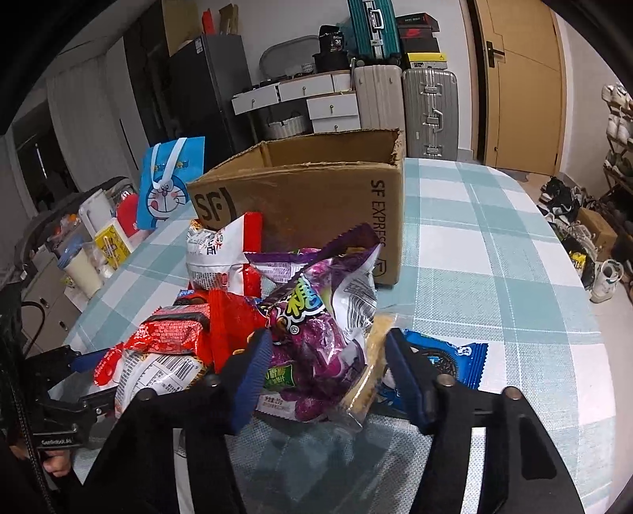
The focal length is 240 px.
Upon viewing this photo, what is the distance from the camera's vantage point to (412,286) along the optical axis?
0.652 feet

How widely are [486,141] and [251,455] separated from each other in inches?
88.22

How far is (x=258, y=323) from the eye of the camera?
0.138m

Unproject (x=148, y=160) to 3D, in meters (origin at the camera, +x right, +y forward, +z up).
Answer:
(-0.501, 0.486, 0.316)

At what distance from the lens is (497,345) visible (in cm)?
14.2

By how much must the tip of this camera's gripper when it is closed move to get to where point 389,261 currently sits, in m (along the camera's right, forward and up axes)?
(0.045, 0.051, 0.046)

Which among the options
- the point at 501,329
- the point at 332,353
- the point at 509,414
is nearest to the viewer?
the point at 509,414

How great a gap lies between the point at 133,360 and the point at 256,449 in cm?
10.4

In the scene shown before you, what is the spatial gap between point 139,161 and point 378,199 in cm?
371.9

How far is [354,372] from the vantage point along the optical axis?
101 mm

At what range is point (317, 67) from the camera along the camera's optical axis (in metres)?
1.275

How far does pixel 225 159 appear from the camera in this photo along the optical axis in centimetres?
194.8

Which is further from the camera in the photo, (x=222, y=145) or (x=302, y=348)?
(x=222, y=145)

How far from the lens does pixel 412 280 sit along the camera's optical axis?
20.4cm

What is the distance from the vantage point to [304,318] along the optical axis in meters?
0.106

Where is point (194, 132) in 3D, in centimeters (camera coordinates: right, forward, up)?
(-136.4, 188.3, 144.0)

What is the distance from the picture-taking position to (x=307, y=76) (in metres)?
1.305

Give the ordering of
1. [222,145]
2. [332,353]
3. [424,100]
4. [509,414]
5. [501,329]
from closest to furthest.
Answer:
1. [509,414]
2. [332,353]
3. [501,329]
4. [424,100]
5. [222,145]

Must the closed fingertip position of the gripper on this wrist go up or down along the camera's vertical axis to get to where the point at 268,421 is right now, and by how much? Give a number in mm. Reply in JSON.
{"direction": "down", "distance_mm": 58}

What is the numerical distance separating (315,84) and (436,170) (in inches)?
59.03

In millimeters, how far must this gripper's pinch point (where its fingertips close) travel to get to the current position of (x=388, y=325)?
36

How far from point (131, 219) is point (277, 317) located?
861mm

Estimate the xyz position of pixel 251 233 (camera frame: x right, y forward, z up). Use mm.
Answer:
(-61, 187, 33)

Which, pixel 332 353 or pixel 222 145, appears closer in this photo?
pixel 332 353

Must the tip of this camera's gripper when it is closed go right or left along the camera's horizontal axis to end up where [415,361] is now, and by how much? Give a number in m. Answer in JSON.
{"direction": "right", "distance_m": 0.032}

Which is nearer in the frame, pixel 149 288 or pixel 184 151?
pixel 149 288

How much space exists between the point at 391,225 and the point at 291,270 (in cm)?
7.2
